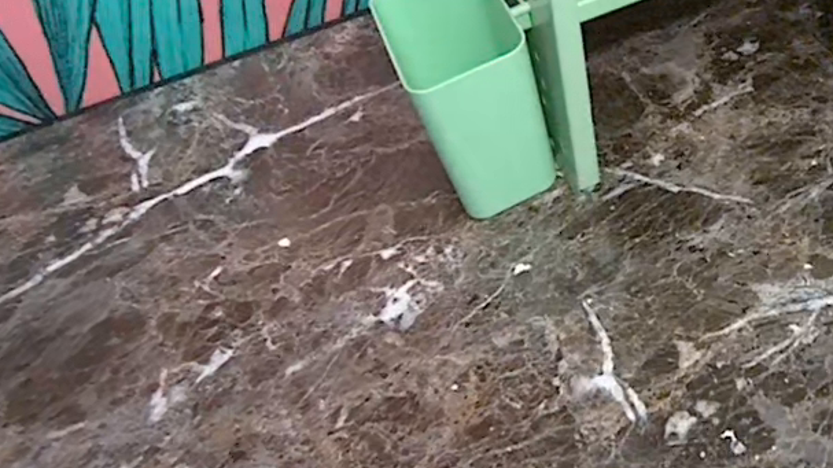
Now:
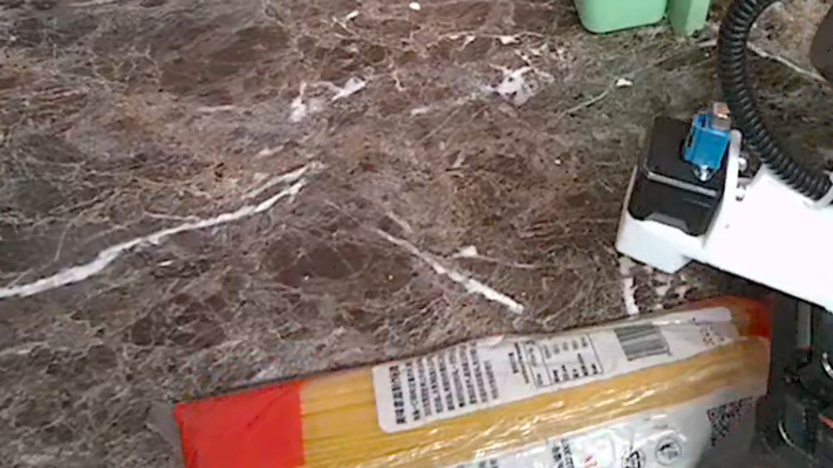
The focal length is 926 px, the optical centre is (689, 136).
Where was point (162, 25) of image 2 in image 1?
[7, 344]
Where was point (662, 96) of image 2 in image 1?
[566, 273]
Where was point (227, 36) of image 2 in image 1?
[78, 337]
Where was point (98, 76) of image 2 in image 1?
out of view
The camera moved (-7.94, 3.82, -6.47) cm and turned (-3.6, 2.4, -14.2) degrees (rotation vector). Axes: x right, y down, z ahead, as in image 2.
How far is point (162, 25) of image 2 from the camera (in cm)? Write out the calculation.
Same point in image 1: (7, 344)
Lens distortion: small, but non-square pixels can throw off triangulation
Depth ≈ 52.4 cm
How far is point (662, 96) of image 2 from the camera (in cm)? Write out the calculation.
Same point in image 1: (566, 273)
Lens distortion: small, but non-square pixels can throw off triangulation
Depth ≈ 55.0 cm
